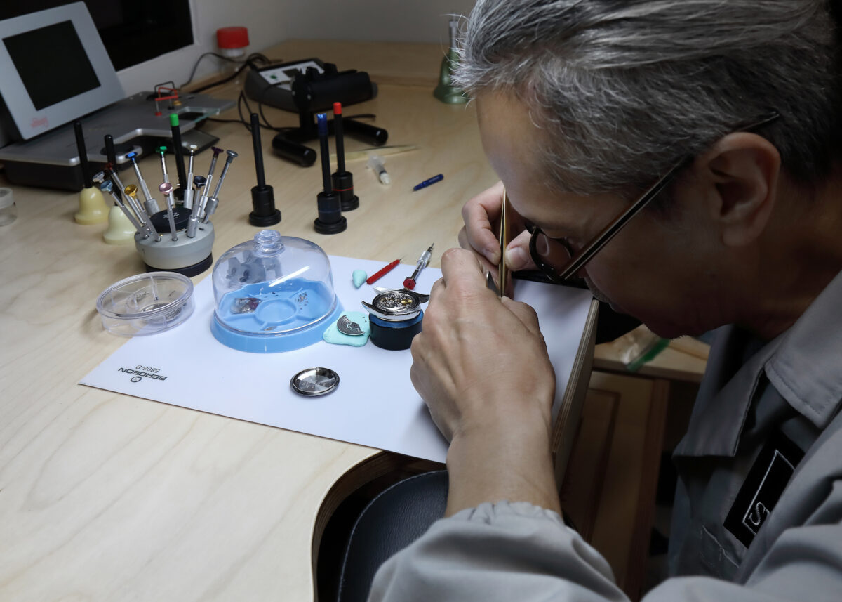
1. What distance is there between the screwdriver stand near (x=177, y=251) and the brass tweezers near (x=502, y=251)? Reply in plain English.
~26.6 cm
2. how wide the screwdriver stand near (x=177, y=251) is? Reply in plain English.
Around 6.2 cm, I'd say.
3. Is the black cylindrical tool stand near (x=328, y=194) or the brass tweezers the nearer one? Reply in plain English.
It's the brass tweezers.
4. What's the end-to-end length of the black cylindrical tool stand near (x=328, y=194)? Reply in plain English.
About 10.8 cm, I think.
5. Tell me the distance between the round plastic parts container near (x=273, y=294) and the black cylindrical tool stand near (x=328, y=194). Reply in plain English.
roughly 16.0 cm
